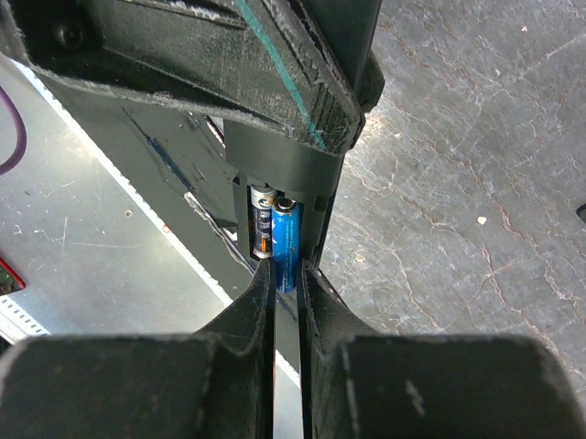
[request] how far behind pixel (288, 198), depth-wise, is pixel (96, 114)?
A. 0.13 meters B. 0.20 meters C. 0.08 meters D. 0.05 meters
[reply] B. 0.20 meters
[request] Which is closer to the camera if you compare pixel (78, 332) and pixel (312, 324)?
A. pixel (312, 324) B. pixel (78, 332)
[reply] A. pixel (312, 324)
[request] what is distance of pixel (391, 234) to the camera
A. 0.31 meters B. 0.19 meters C. 0.52 meters
[reply] A. 0.31 meters
[request] So how far is pixel (96, 114) from pixel (391, 234)?
A. 1.17 meters B. 2.38 meters C. 0.28 meters D. 0.58 meters
[reply] C. 0.28 meters
[request] Would you say pixel (298, 265) or pixel (395, 17) is farther from the camera?
A. pixel (395, 17) B. pixel (298, 265)
[reply] A. pixel (395, 17)
[request] How far is pixel (298, 265) to pixel (395, 17)?
A. 0.18 meters B. 0.09 meters
[reply] A. 0.18 meters
[request] distance pixel (78, 332) and pixel (312, 324)
A. 0.21 meters B. 0.58 meters C. 0.29 meters D. 0.41 meters
[reply] B. 0.58 meters
